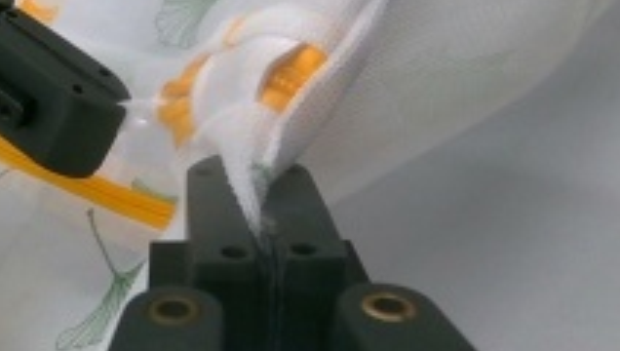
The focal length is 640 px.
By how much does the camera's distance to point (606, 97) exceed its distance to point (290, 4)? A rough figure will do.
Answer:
Around 3 cm.
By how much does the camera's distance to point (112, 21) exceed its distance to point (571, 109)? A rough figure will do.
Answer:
Around 10 cm.
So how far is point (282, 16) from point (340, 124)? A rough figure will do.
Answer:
Around 3 cm.
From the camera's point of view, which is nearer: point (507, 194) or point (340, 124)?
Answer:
Point (340, 124).
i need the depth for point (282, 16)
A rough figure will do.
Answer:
Around 15 cm.
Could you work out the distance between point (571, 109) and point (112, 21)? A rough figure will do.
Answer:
Around 20 cm.
